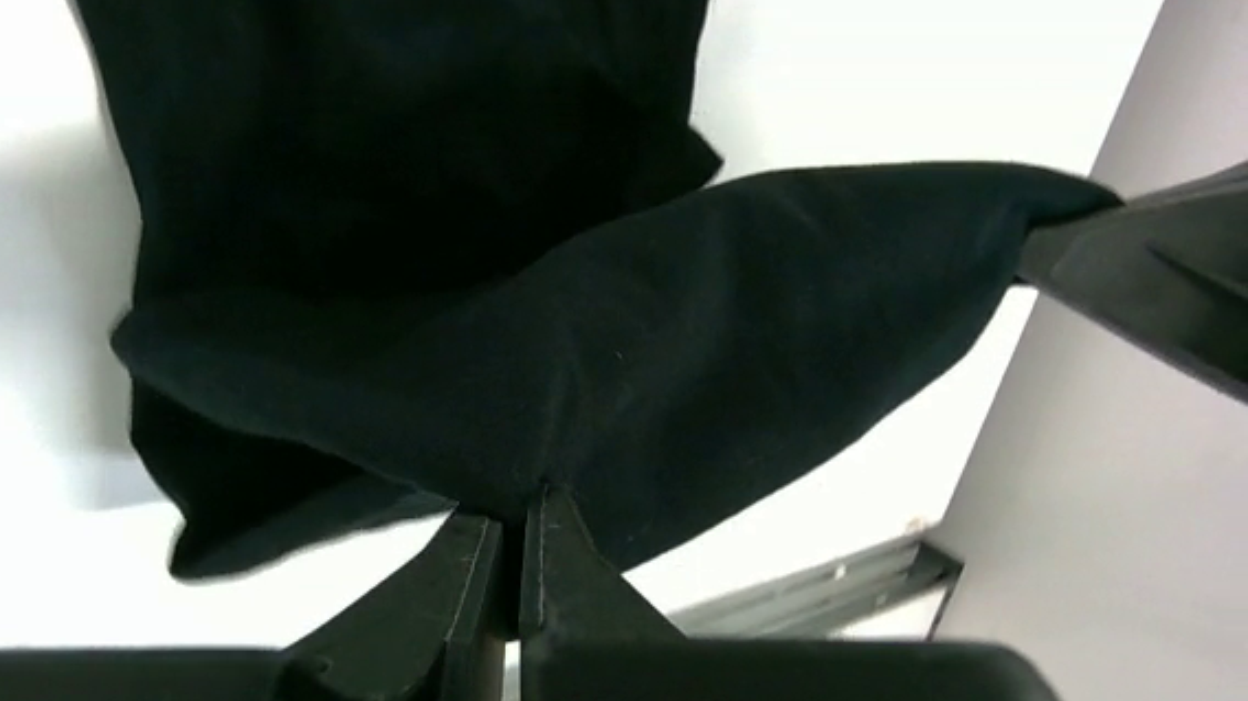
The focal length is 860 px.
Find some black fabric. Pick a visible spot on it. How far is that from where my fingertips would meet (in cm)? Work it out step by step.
Where the fingertips would meet: pixel (516, 502), depth ≈ 14.9 cm
Black fabric: pixel (436, 280), depth ≈ 30.2 cm
Ahead = object depth − fingertip depth = 30.2 − 14.9 = 15.3 cm
Right of the fingertips ≈ -3.4 cm
Down from the fingertips ≈ -6.1 cm
Distance = √(ahead² + right² + down²) = √(15.3² + (-3.4)² + (-6.1)²) = 16.8 cm
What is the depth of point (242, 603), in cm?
33.2
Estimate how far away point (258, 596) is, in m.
0.335
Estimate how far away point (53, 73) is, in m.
0.221
